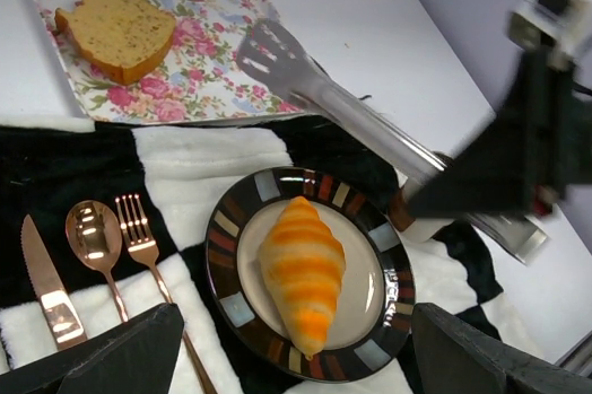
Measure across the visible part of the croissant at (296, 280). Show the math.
True span ~ 7.2 cm
Opposite edges: (270, 293), (343, 259)
Apparent span = sqrt((343 - 270)**2 + (293 - 259)**2) = 81 px
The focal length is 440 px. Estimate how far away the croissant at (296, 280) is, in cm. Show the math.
Depth = focal length * true span / apparent span = 440 * 7.2 / 81 = 39.1 cm
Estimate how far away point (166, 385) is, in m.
0.134
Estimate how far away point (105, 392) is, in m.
0.095
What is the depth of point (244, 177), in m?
0.419
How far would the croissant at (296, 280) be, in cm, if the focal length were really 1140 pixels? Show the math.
Depth = focal length * true span / apparent span = 1140 * 7.2 / 81 = 101.3 cm
